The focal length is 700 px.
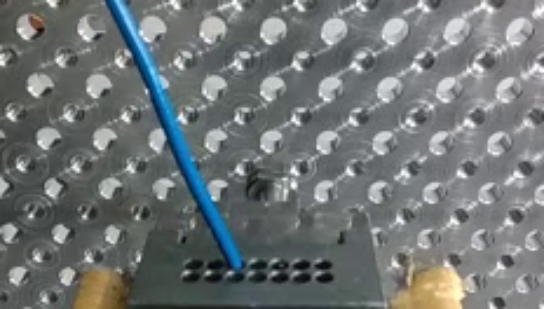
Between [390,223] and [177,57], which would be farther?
[390,223]

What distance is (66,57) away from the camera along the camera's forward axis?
9.48 inches

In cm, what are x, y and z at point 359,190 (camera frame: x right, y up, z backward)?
(3.3, -1.3, -26.1)

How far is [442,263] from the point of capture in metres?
0.273

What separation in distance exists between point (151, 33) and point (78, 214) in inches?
3.02

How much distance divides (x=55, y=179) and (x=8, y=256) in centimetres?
4.1

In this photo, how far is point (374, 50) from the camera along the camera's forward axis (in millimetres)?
238

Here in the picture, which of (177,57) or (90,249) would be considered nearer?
(177,57)

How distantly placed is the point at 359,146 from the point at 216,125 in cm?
5.2

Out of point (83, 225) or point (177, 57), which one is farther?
point (83, 225)

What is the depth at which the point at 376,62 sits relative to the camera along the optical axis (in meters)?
0.240

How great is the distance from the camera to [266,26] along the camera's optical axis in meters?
0.235

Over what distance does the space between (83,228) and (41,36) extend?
0.245ft

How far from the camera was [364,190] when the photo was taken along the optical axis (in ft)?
0.855

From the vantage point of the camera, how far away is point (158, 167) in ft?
0.842

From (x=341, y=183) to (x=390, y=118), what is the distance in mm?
30

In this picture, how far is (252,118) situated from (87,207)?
72mm

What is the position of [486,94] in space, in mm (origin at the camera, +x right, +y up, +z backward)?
(73, 20, -244)

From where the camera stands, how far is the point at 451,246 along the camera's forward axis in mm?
271

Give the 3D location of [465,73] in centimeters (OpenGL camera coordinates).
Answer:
(6.5, 2.7, -24.1)

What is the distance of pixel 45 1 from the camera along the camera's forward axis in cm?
23.1
